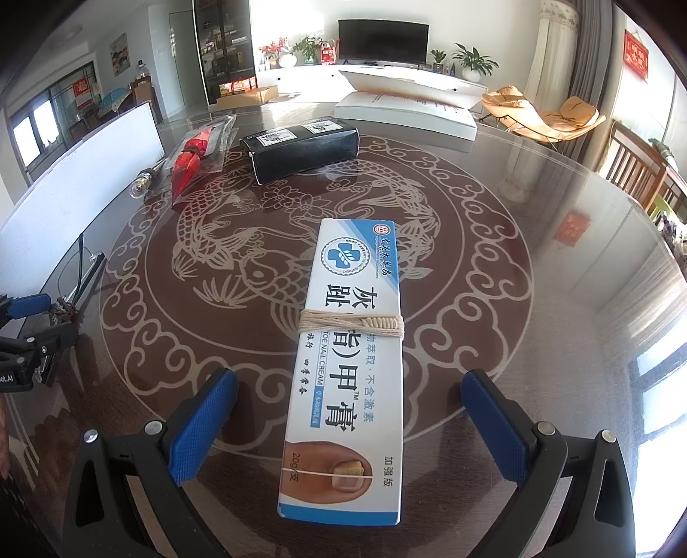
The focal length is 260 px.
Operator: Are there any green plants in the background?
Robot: Yes, there are.
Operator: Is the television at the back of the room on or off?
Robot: It looks off.
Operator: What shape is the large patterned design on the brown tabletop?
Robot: The design is round.
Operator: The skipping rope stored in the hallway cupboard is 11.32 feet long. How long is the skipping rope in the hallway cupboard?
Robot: 11.32 feet
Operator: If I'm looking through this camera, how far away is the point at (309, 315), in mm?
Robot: 107 millimetres.
